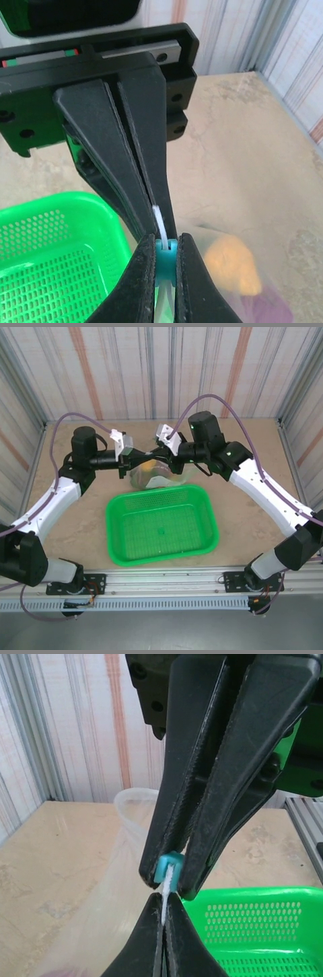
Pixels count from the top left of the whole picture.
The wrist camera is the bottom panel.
<question>What's the difference between how far the spot at (251, 919) is and how far the spot at (167, 787) is from the camera? Tell me briefly.</question>
<answer>Estimated 287mm.</answer>
<question>What distance separates the spot at (227, 963) from the camera? Tell me briefly.</question>
<answer>About 374mm from the camera.</answer>
<question>Give the depth of the zipper at pixel (165, 891) relative to the camera. Tell me briefly.</question>
<answer>About 83mm from the camera.</answer>
<question>How far is the spot at (251, 919) located from the zipper at pixel (165, 891)? Answer in a sentence.</question>
<answer>I get 339mm.</answer>
<question>please estimate depth for the spot at (9, 814)
Answer in a sentence.</question>
<answer>Its depth is about 691mm.</answer>
<question>The spot at (19, 765) and the spot at (319, 963): distance? Answer in a sentence.</question>
<answer>It comes to 792mm.</answer>
